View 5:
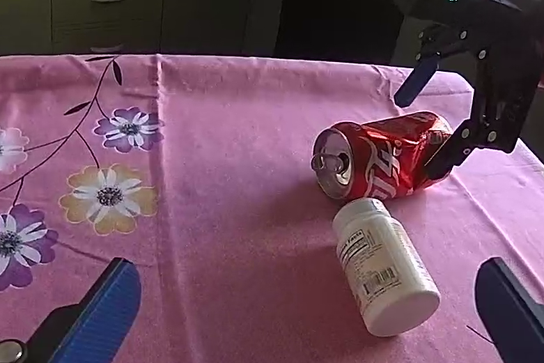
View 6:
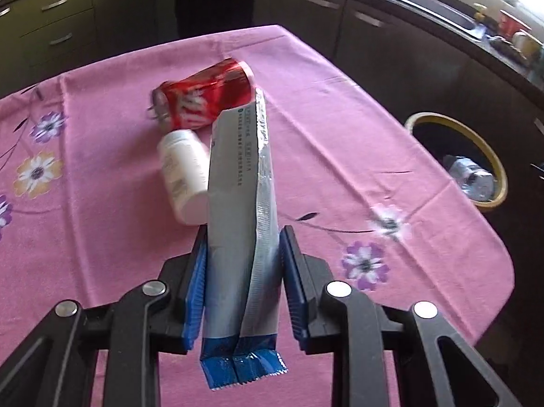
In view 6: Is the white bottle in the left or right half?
left
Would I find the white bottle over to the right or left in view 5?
right
